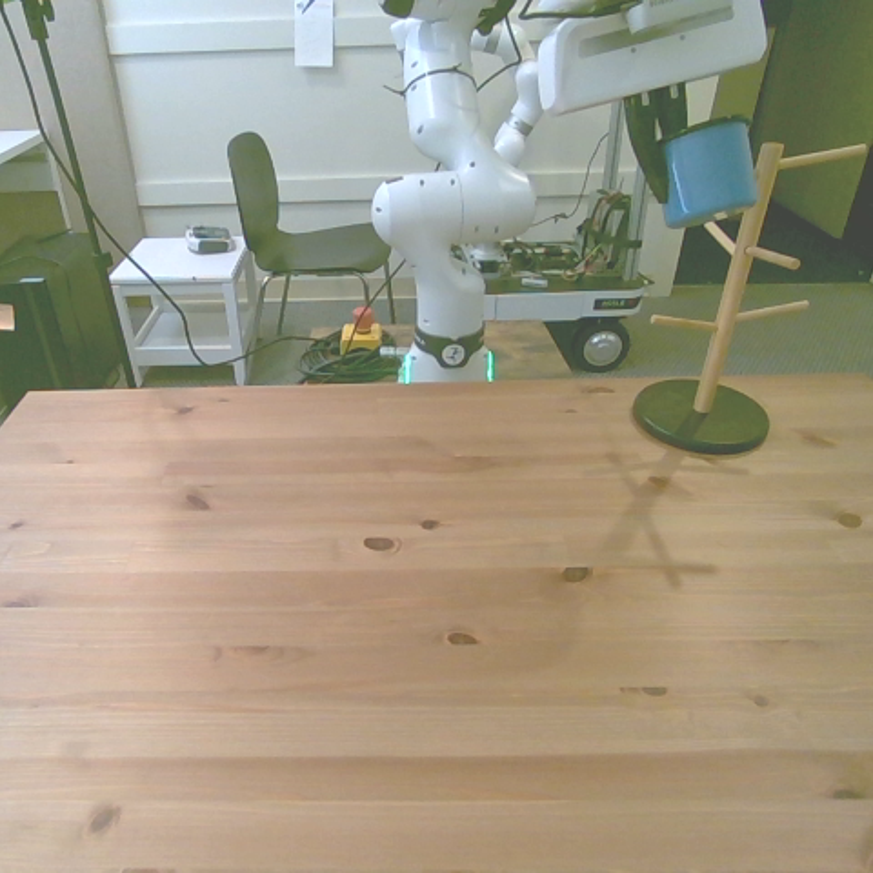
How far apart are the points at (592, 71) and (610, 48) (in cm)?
2.4
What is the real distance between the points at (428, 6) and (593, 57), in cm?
49.4
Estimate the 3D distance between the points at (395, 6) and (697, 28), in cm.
52.2
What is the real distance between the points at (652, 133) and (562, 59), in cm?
11.0
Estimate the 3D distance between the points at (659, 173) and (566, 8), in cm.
16.8
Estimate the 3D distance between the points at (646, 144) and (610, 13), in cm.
11.6
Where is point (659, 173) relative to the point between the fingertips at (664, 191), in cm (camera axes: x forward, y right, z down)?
-1.6, -1.2, -1.2
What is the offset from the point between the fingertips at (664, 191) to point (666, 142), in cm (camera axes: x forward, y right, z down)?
-2.1, -0.8, -3.8
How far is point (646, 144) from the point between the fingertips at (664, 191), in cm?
5.0
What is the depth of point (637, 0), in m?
0.617
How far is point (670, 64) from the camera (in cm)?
63.5
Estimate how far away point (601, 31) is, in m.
0.627
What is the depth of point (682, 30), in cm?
62.8
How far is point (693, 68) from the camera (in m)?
0.637
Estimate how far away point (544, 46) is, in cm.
64.1
